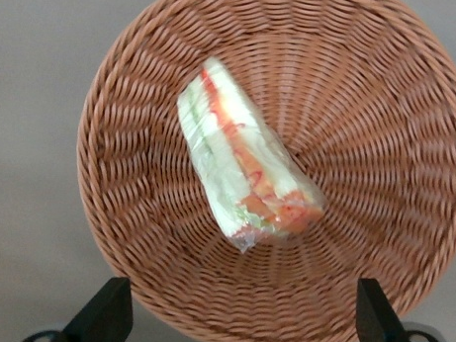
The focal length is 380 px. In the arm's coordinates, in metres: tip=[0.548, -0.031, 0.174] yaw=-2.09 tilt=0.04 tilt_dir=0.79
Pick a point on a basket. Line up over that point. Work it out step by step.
Basket: at (355, 84)
Where the gripper would land: (256, 244)
Offset right in the image: about 0.071 m
Offset up in the image: about 0.090 m
Image right, in the arm's axes = (cos(yaw), sin(yaw)) = (cos(-2.09), sin(-2.09)) = (-0.496, -0.868)
Image up, in the arm's axes = (-sin(yaw), cos(yaw)) = (0.868, -0.496)
Move = offset right * image right + offset up * image up = 0.071 * (-0.496, -0.868) + 0.090 * (0.868, -0.496) = (0.043, -0.106) m
Target = tip + move = (0.548, -0.031) + (0.043, -0.106) = (0.591, -0.137) m
Distance to move = sqrt(0.043^2 + (-0.106)^2) = 0.114 m
Lined up to begin with (within 0.02 m)? 0.114 >= 0.02, so no
